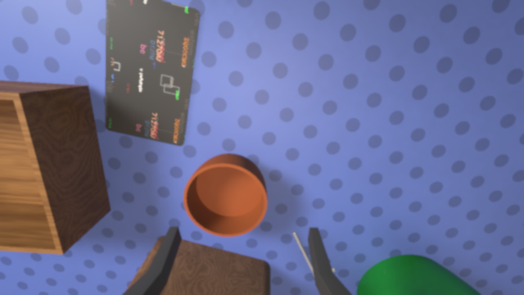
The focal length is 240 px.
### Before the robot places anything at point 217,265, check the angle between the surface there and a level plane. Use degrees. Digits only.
90

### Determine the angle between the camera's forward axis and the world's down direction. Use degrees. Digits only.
19

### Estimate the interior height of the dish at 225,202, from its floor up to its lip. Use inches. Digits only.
0.7

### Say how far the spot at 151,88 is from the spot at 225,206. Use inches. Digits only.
3.7

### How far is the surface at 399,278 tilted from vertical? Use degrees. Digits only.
13

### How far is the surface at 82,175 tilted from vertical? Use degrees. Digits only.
0

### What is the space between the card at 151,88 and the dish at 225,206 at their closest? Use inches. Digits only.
0.8

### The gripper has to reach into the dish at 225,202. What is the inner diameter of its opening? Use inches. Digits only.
2.0

